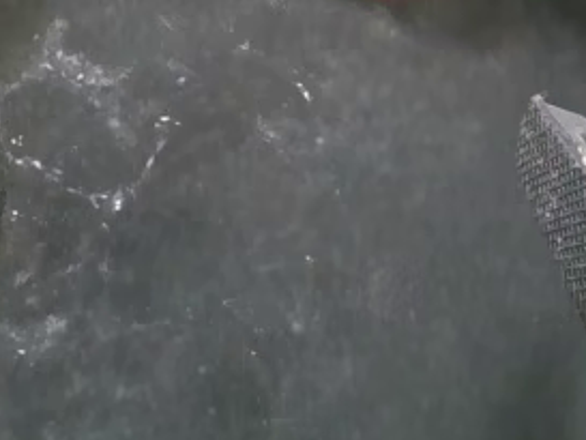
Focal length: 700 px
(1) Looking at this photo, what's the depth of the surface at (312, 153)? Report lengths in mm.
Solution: 313 mm
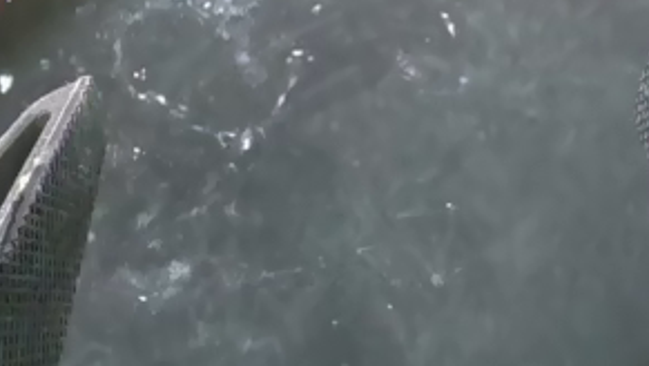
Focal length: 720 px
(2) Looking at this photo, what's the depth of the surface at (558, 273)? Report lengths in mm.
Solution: 284 mm
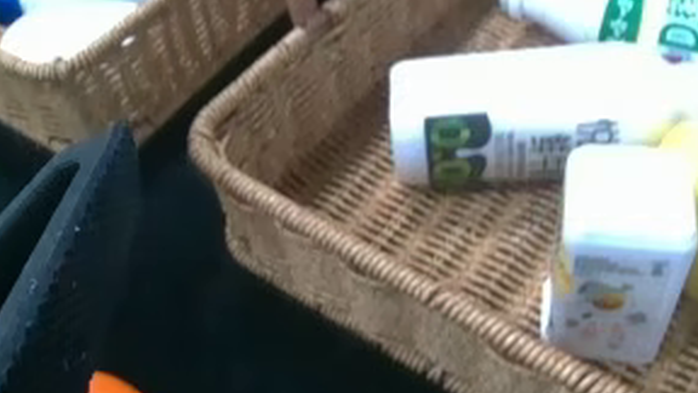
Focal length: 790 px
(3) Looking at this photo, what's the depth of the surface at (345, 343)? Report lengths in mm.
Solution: 334 mm
